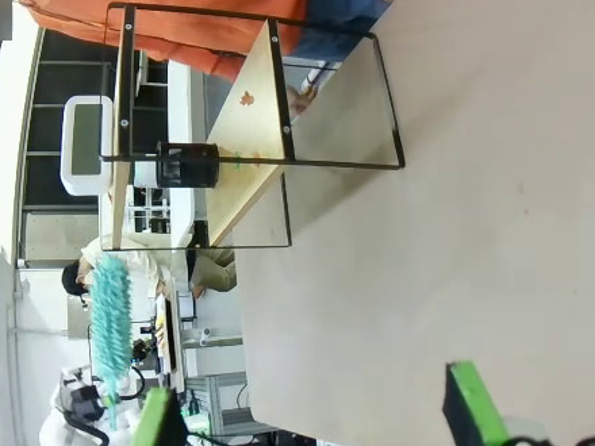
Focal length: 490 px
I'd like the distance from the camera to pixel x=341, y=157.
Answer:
Looks like 75.4 centimeters.
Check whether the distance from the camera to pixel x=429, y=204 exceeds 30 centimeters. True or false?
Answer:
True.
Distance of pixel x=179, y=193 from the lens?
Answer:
I'd say 232.3 centimeters.
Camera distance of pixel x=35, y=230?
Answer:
The camera is 587.8 centimeters from pixel x=35, y=230.
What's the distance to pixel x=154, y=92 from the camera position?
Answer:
615.1 centimeters or so.
